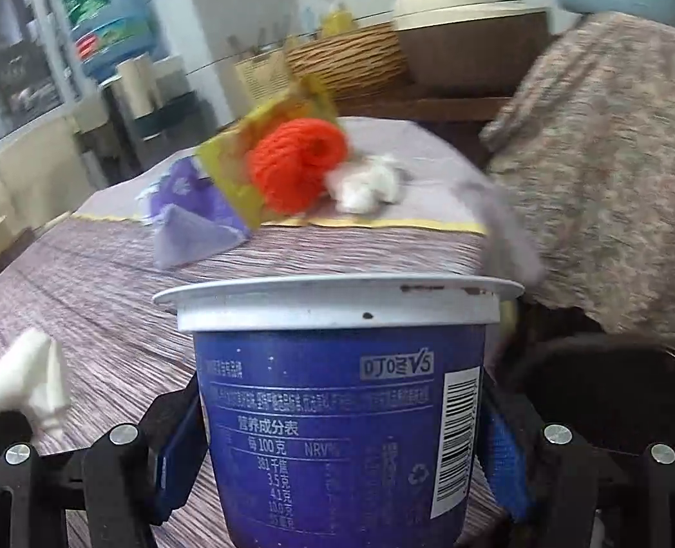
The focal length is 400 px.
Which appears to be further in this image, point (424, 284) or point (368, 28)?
point (368, 28)

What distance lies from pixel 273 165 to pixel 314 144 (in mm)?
36

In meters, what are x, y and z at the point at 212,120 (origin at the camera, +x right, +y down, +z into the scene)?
(-0.377, -0.458, 1.095)

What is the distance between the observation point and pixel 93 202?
0.649m

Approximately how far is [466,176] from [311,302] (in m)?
0.285

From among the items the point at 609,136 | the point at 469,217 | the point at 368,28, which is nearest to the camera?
the point at 469,217

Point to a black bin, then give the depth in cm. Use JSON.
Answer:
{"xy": [629, 385], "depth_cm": 32.4}

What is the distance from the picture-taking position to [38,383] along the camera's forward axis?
108mm

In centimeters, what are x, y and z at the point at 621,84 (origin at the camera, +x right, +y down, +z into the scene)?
(38.7, -25.1, 39.2)

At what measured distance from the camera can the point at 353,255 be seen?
26.7 cm

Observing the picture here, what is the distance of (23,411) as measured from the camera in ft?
0.338

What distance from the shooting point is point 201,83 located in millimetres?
1027

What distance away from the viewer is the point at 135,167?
1.010 meters

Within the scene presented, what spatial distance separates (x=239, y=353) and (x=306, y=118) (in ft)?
0.929

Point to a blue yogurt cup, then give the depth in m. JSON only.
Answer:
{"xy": [340, 416], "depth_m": 0.061}

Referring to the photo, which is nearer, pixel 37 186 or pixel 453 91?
pixel 453 91

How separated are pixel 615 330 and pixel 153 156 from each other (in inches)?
46.82

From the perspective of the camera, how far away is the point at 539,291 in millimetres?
661

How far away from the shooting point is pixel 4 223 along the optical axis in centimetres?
76.8
